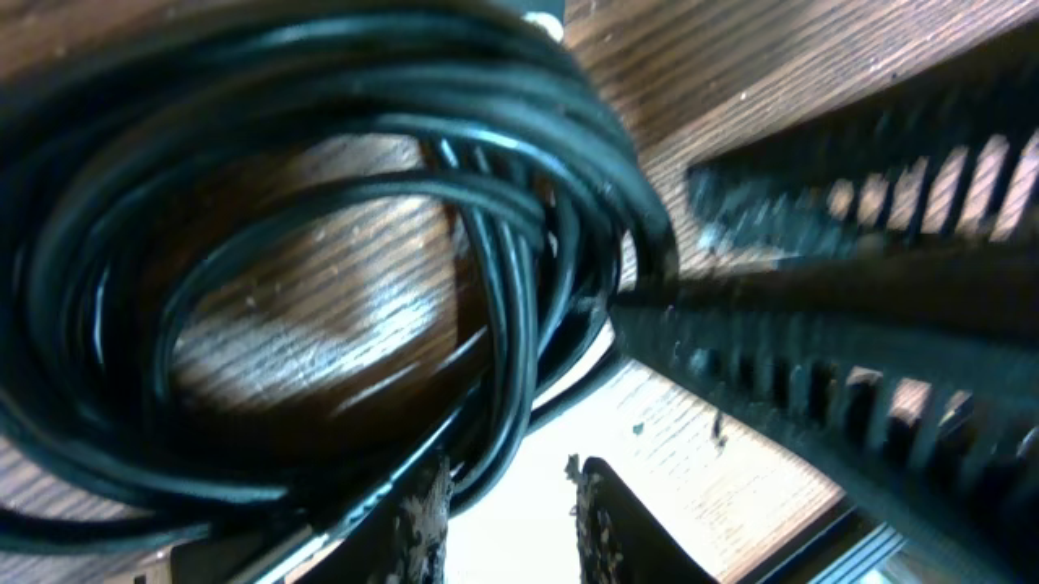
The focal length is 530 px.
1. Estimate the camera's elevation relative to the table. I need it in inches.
~4 in
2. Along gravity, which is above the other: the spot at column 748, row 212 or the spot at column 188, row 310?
The spot at column 748, row 212
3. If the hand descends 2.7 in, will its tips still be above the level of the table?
No
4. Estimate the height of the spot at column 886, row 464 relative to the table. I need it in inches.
~3 in
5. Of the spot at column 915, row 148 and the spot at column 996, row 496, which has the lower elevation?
The spot at column 915, row 148
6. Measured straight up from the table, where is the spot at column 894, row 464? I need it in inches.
~3 in
